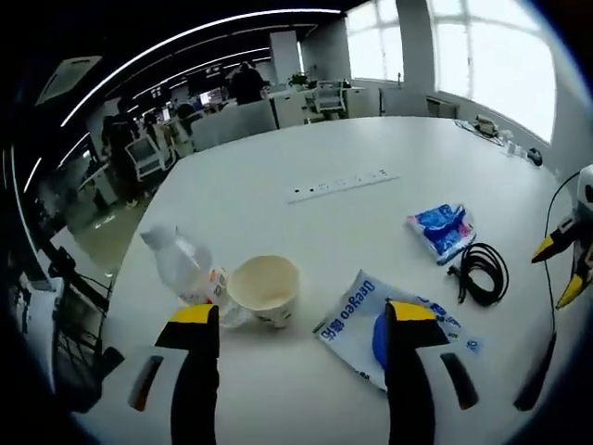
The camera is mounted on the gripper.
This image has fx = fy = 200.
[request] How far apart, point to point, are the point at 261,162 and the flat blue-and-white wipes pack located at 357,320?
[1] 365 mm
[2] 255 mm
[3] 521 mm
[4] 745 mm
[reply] 3
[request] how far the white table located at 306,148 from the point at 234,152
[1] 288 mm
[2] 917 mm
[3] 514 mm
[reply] 1
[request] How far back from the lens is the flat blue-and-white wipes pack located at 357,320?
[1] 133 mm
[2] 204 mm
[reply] 2
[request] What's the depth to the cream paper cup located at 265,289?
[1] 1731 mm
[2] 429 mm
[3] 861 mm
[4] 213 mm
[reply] 4
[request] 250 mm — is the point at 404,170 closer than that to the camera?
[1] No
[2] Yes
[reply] 1
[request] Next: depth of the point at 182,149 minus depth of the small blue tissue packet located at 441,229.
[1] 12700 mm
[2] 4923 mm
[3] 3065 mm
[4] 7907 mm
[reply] 3
